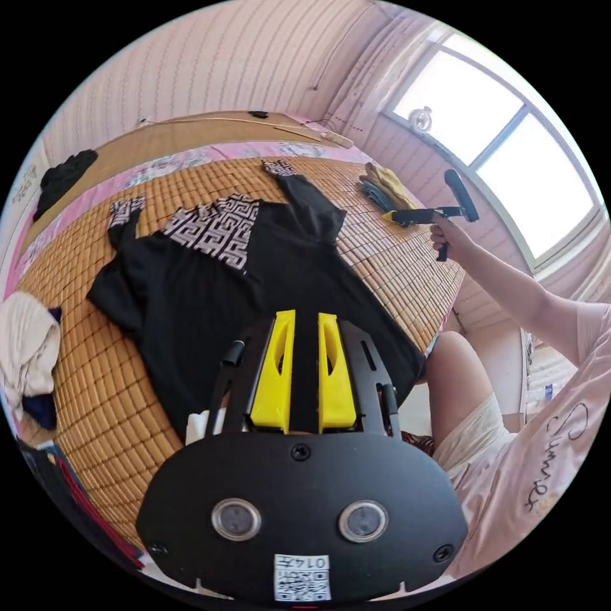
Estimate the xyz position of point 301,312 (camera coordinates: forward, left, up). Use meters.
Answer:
(0.276, 0.012, 0.000)

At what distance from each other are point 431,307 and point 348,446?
487mm

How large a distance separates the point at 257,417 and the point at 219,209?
39.9 cm

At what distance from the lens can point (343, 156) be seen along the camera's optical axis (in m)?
0.743

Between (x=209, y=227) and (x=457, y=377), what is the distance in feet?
2.113

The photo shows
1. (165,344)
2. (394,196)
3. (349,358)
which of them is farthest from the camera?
(394,196)

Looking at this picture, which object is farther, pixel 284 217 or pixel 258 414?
pixel 284 217

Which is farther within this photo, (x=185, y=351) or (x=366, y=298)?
(x=366, y=298)

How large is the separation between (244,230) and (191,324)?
0.666 feet

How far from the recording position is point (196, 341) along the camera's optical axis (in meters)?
0.204

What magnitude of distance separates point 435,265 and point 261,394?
67.5cm

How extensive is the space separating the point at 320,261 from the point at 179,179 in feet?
1.443

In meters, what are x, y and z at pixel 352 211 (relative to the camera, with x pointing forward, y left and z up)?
(0.470, -0.128, 0.297)

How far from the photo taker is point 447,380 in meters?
0.360

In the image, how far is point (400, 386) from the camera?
286mm

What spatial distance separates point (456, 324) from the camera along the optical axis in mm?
1445

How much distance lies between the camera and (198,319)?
0.216 meters

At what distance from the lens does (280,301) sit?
0.271 meters

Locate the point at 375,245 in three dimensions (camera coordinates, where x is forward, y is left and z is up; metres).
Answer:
(0.426, -0.171, 0.174)

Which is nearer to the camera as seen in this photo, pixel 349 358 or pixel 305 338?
pixel 349 358

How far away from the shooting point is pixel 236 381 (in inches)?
2.83

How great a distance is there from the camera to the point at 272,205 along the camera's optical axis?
36.8cm

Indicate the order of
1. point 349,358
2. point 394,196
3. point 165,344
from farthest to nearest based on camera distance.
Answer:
1. point 394,196
2. point 165,344
3. point 349,358
